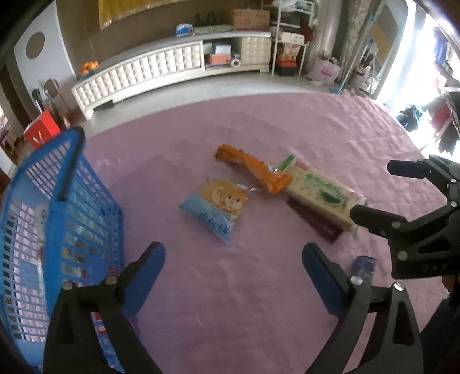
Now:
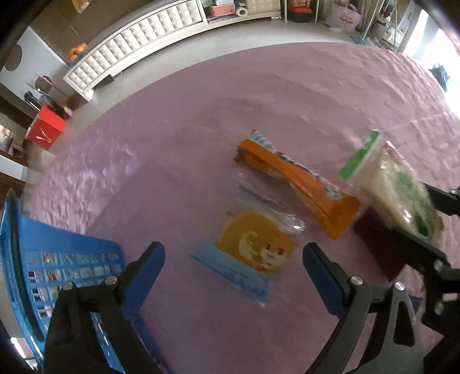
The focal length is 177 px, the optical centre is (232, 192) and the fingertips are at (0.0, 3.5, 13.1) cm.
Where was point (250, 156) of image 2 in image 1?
[224, 152]
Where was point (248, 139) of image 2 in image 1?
[224, 143]
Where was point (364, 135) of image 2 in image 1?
[302, 149]
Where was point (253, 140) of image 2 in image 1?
[227, 144]
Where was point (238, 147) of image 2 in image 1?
[218, 148]
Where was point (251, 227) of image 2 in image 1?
[219, 185]
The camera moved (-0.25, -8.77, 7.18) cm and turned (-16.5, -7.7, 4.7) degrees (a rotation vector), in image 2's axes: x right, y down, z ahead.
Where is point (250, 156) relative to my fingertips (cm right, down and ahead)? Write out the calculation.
Match in image 1: (224, 152)
Lens distortion: small
Corrected for the turn = (224, 152) rotated by (16.5, 7.7, -4.7) degrees = (243, 93)
Disparity in y = 93 - 156 = -63 px
Pixels from centre = 93 - 192 = -99 px
Depth = (focal length * move down - pixels from centre * move ahead) / disparity = (177 * (-8.77) - (-99) * 7.18) / (-63) = (-1552.29 - (-710.82)) / (-63) = -841.47 / (-63) = 13.4 cm
Right of the camera = (x - centre x) * depth / focal length = (250 - 232) * 13.4 / 177 = 1.4 cm
Down from the camera = (y - centre y) * depth / focal length = (156 - 192) * 13.4 / 177 = -2.7 cm
Offset = (right, down, depth) - fingertips = (1.4, -2.7, 13.4) - (0.0, 3.5, 13.1) = (1.4, -6.2, 0.3) cm
Between the fingers? no
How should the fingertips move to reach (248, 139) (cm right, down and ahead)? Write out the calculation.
Match in image 1: (224, 143)
Lens distortion: small
Corrected for the turn = (224, 143) rotated by (16.5, 7.7, -4.7) degrees = (242, 81)
Disparity in y = 81 - 139 = -58 px
Pixels from centre = 81 - 192 = -111 px
Depth = (focal length * move down - pixels from centre * move ahead) / disparity = (177 * (-8.77) - (-111) * 7.18) / (-58) = (-1552.29 - (-796.98)) / (-58) = -755.31 / (-58) = 13.0 cm
Right of the camera = (x - centre x) * depth / focal length = (248 - 232) * 13.0 / 177 = 1.2 cm
Down from the camera = (y - centre y) * depth / focal length = (139 - 192) * 13.0 / 177 = -3.9 cm
Offset = (right, down, depth) - fingertips = (1.2, -3.9, 13.0) - (0.0, 3.5, 13.1) = (1.2, -7.4, -0.1) cm
Between the fingers? no
